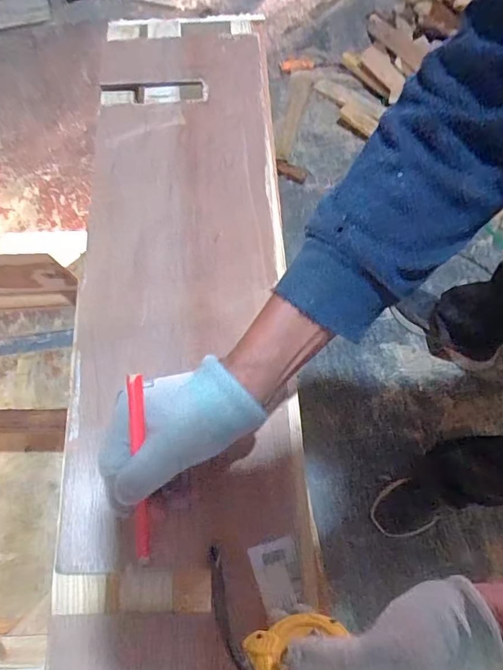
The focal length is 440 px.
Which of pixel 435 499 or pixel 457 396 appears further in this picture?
pixel 457 396

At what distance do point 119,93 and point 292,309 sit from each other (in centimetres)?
42.2

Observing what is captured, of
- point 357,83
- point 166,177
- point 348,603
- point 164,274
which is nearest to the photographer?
point 164,274

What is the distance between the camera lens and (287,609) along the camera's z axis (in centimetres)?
30.7

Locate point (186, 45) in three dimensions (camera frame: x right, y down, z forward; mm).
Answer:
(-82, -341, 581)

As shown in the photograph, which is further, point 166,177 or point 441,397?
point 441,397

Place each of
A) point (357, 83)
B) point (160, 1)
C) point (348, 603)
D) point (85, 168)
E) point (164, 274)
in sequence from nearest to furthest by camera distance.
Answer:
point (164, 274) → point (348, 603) → point (85, 168) → point (357, 83) → point (160, 1)

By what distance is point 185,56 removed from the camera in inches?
22.60

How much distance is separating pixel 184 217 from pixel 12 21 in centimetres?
190.7

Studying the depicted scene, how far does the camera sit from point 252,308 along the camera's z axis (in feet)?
1.42

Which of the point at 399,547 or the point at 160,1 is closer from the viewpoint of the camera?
the point at 399,547

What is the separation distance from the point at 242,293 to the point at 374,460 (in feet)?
2.45

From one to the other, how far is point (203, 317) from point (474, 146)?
0.24 m

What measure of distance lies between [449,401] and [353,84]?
1.12 m

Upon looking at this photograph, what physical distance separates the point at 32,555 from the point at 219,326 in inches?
31.83

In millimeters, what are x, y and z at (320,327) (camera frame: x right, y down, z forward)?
(45, -2, 303)

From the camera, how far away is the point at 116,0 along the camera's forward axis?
198.4 centimetres

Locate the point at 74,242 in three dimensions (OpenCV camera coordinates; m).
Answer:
(-0.384, -0.191, 0.951)

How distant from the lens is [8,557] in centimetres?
86.6

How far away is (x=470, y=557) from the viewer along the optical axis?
942mm

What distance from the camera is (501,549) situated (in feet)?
3.12

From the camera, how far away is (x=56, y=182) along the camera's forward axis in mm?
1391

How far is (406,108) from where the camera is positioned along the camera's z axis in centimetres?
28.9
